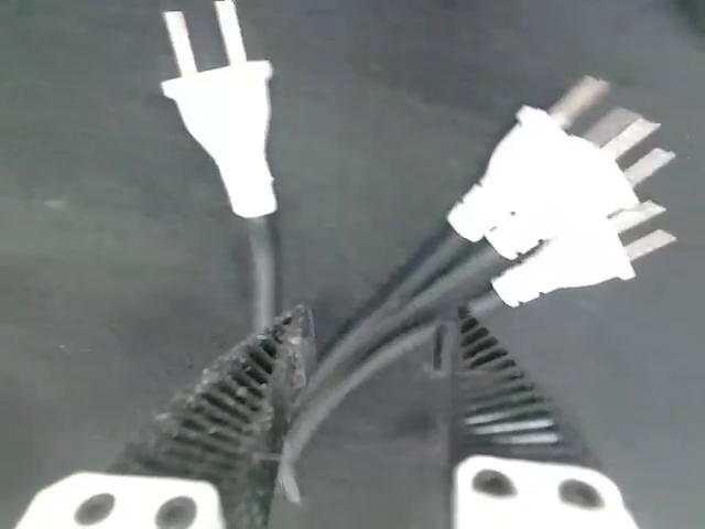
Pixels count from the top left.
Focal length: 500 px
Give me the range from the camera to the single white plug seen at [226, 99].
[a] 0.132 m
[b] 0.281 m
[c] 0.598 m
[a] 0.132 m
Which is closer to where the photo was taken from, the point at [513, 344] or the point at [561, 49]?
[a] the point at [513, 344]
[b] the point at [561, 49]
[b] the point at [561, 49]
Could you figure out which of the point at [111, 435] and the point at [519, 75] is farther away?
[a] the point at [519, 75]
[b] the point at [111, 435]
[b] the point at [111, 435]
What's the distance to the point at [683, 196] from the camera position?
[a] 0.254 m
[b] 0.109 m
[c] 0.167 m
[c] 0.167 m
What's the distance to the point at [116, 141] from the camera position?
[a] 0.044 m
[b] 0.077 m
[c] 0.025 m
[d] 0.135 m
[d] 0.135 m
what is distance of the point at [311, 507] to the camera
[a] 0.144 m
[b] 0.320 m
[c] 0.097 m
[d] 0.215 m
[d] 0.215 m
